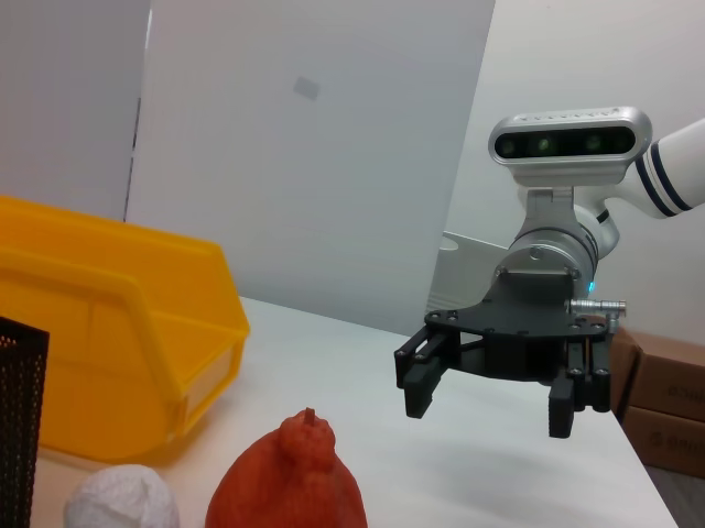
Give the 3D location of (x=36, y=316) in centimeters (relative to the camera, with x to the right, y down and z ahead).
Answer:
(-17.7, 2.8, 38.8)

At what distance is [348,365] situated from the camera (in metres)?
0.660

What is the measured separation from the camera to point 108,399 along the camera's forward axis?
395 millimetres

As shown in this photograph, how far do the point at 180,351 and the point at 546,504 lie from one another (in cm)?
28.3

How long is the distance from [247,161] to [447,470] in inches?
19.59

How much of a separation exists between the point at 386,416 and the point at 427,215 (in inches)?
14.47

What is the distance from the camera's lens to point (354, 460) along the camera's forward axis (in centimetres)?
47.6

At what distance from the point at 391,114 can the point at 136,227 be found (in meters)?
0.428

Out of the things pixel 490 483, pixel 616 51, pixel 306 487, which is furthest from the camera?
pixel 616 51

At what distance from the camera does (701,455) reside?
7.162ft

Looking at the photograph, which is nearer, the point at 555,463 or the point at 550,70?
the point at 555,463

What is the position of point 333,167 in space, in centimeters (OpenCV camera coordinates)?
(-1.5, -12.7, 85.3)

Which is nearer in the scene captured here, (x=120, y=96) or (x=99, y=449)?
(x=99, y=449)

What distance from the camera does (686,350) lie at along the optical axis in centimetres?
227.2

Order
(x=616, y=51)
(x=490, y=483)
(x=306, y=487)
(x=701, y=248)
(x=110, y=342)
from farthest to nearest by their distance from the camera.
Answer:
(x=701, y=248) → (x=616, y=51) → (x=490, y=483) → (x=110, y=342) → (x=306, y=487)

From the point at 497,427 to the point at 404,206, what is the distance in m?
0.358

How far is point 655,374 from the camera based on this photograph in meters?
2.148

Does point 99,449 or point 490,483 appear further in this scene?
point 490,483

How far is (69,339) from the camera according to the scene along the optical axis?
0.388 meters

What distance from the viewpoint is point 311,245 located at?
0.872 meters

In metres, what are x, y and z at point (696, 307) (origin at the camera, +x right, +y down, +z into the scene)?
(1.254, 0.145, 2.420)

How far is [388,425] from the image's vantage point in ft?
1.791

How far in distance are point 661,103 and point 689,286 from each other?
73.6 cm
